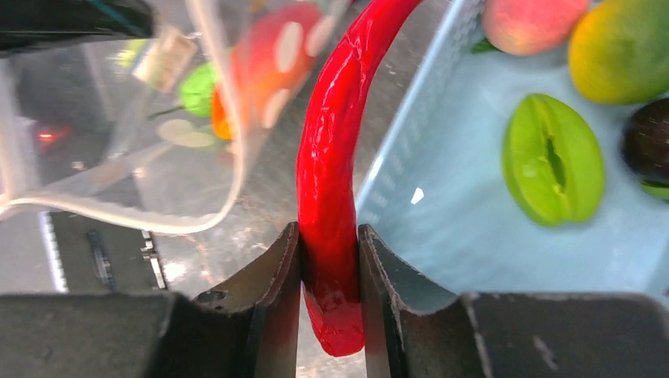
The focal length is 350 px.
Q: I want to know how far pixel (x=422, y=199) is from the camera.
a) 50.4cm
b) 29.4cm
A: b
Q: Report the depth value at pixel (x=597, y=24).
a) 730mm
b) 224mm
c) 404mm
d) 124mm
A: b
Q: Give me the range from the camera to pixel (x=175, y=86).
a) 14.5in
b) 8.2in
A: a
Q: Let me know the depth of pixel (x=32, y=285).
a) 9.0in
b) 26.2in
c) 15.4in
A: c
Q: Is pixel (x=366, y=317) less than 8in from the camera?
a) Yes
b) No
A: a
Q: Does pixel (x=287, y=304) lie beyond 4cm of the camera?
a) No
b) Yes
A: b
